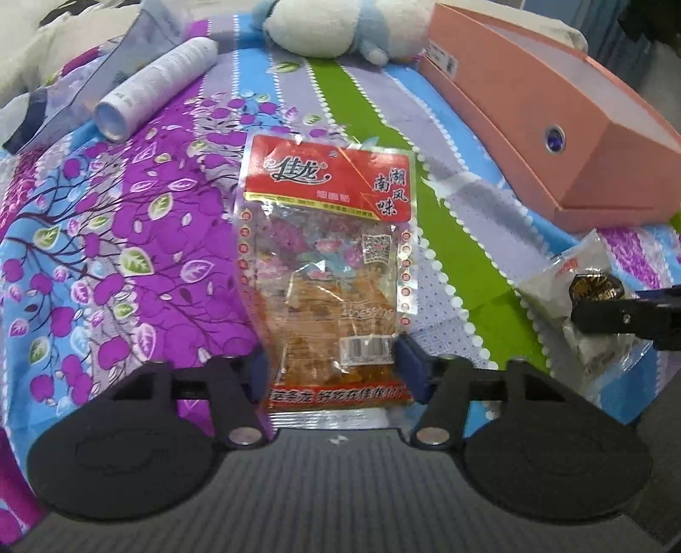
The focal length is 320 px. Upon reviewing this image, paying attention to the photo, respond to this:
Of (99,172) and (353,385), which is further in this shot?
(99,172)

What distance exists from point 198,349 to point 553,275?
218mm

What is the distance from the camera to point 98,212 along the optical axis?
0.642 ft

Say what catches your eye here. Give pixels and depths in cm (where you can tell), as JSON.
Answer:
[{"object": "clear pouch", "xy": [85, 93]}, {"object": "white spray can", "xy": [157, 85], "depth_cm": 27.5}, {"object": "pink box", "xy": [531, 123], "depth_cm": 21.9}, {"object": "red-topped clear snack bag", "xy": [330, 264]}]

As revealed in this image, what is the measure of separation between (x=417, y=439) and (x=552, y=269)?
0.555ft

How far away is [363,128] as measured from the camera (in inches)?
11.43

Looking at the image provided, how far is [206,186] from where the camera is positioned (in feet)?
0.713

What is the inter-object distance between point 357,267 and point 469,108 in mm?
266

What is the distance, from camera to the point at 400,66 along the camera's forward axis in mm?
386

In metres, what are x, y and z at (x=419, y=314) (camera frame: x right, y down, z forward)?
(0.045, 0.027, 0.177)

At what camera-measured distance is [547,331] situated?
17.8 cm

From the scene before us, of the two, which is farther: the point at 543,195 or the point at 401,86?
the point at 401,86

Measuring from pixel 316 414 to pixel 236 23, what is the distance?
0.539 meters

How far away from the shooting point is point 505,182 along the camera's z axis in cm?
26.7

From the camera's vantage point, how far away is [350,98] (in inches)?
12.78

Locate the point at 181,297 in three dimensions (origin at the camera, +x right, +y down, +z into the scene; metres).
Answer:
(-0.096, 0.018, 0.177)

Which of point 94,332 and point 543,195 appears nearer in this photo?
point 94,332

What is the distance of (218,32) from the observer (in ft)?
1.191
